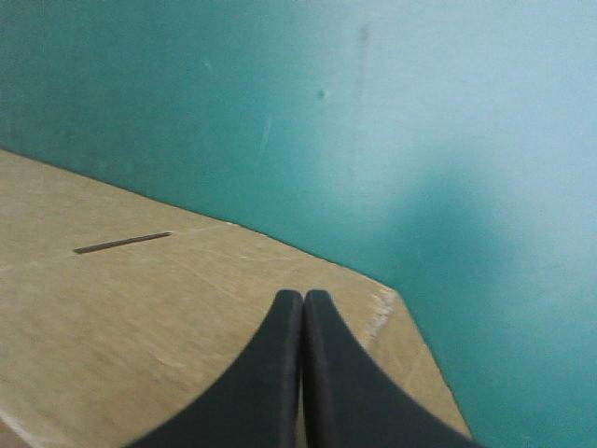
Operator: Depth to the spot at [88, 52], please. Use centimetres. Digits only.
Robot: 31.3
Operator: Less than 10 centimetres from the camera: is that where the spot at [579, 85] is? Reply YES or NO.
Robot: NO
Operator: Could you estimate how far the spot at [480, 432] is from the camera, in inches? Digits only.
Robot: 9.6
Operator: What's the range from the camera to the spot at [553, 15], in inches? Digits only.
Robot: 8.7
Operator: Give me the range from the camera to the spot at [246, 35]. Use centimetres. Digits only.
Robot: 27.4
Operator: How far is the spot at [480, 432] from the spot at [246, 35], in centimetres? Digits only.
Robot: 25.5
